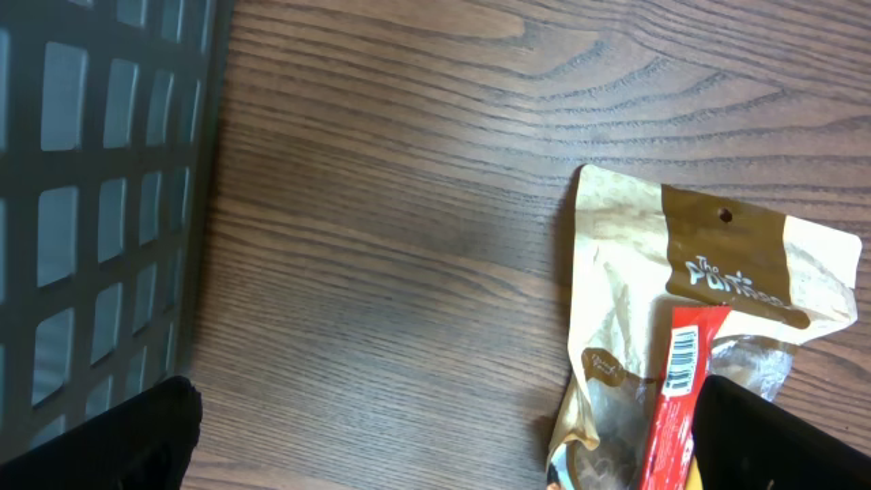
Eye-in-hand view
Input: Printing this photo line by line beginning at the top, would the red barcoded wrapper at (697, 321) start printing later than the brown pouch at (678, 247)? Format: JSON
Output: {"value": "yes"}
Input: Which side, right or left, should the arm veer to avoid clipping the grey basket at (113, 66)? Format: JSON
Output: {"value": "right"}
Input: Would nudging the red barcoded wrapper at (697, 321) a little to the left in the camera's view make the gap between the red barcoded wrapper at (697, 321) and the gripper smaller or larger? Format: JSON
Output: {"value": "smaller"}
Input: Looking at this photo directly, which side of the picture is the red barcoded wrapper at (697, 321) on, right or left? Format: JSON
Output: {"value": "right"}
